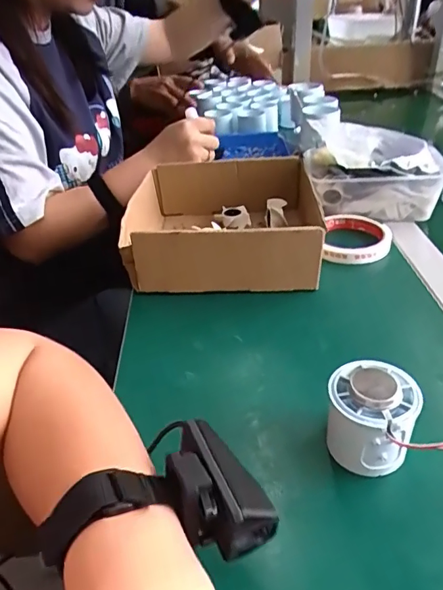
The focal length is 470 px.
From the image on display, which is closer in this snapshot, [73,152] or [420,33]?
[73,152]

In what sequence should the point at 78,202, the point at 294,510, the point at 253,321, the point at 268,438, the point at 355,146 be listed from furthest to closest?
1. the point at 78,202
2. the point at 355,146
3. the point at 253,321
4. the point at 268,438
5. the point at 294,510

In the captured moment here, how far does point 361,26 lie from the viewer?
6.606 feet

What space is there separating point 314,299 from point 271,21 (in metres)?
1.24

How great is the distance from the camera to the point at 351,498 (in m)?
0.30

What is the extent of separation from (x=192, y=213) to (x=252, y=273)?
214 mm

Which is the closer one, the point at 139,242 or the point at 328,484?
the point at 328,484

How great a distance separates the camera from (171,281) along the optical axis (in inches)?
18.71

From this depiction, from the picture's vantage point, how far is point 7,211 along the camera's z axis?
0.60m

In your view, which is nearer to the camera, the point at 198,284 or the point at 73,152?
the point at 198,284

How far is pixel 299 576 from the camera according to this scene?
0.858 feet

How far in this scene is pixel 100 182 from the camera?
0.68 meters

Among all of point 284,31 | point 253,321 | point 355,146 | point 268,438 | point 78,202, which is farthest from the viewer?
point 284,31

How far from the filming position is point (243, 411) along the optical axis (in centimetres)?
34.9

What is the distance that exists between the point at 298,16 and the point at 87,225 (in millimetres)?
724

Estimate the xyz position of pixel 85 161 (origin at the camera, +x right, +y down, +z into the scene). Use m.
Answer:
(-0.204, -0.202, 0.712)

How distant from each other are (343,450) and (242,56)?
1.02 metres

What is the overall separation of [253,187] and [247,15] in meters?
0.38

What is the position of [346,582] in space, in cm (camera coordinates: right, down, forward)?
(6.9, 15.7, 25.9)

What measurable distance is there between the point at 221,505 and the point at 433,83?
46.14 inches

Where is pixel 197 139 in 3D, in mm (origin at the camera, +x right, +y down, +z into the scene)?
(-34, -218, 662)

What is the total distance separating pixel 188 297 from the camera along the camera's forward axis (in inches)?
19.00

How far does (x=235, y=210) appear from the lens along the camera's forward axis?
0.58m
